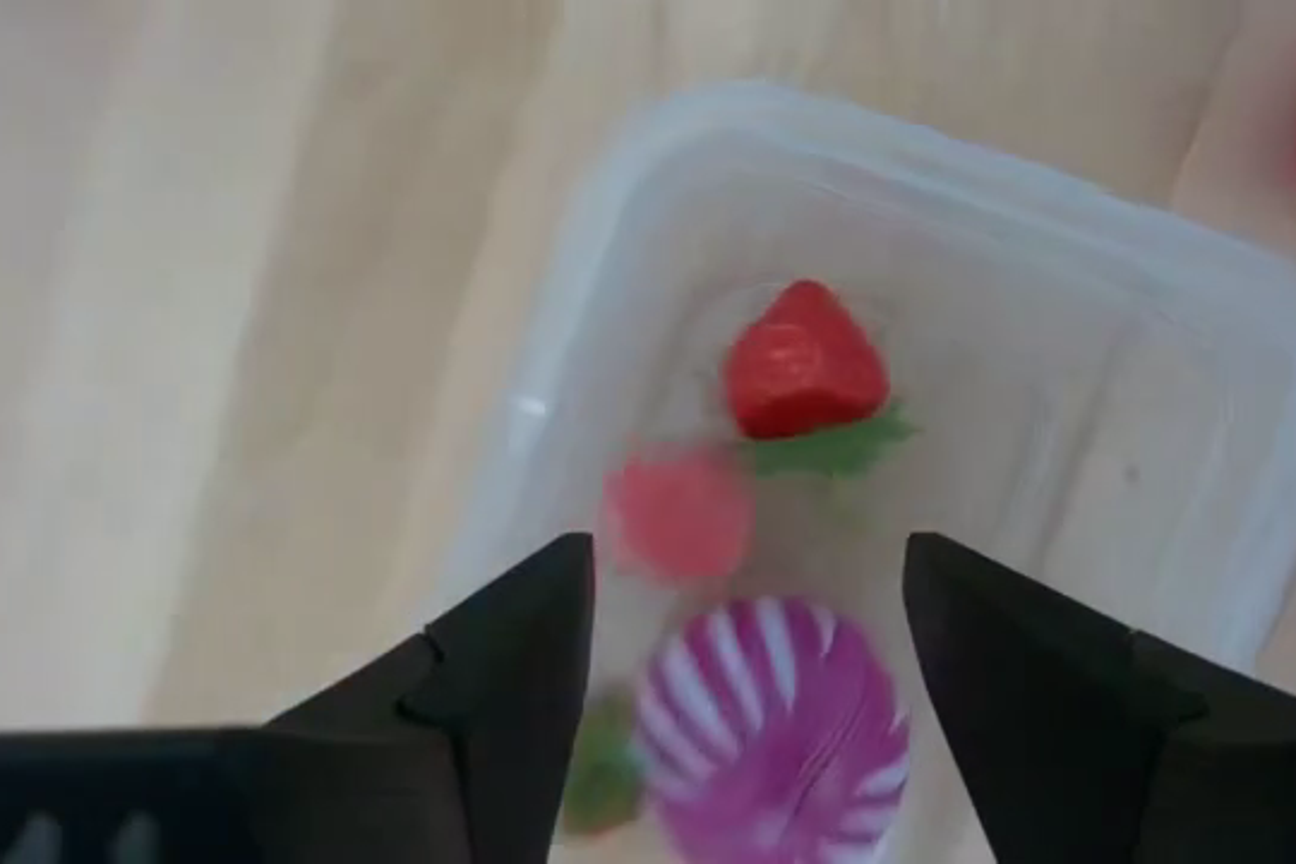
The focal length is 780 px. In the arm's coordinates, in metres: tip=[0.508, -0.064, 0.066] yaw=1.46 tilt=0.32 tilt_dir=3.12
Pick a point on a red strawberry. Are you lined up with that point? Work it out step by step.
Red strawberry: at (805, 361)
Spot straight below the gripper: (744, 528)
Error right in the picture ≈ 0.010 m
Error up in the picture ≈ 0.032 m
Picture right, in the arm's axes = (cos(yaw), sin(yaw)) = (cos(1.46), sin(1.46)) = (0.111, 0.994)
Picture up, in the arm's axes = (-sin(yaw), cos(yaw)) = (-0.994, 0.111)
Move = error right × picture right + error up × picture up = 0.010 × (0.111, 0.994) + 0.032 × (-0.994, 0.111) = (-0.031, 0.013) m
Target = tip + move = (0.508, -0.064) + (-0.031, 0.013) = (0.477, -0.051) m
Distance to move = √((-0.031)² + 0.013²) = 0.034 m
Lined up (within 0.02 m)? 0.034 ≥ 0.02, so no
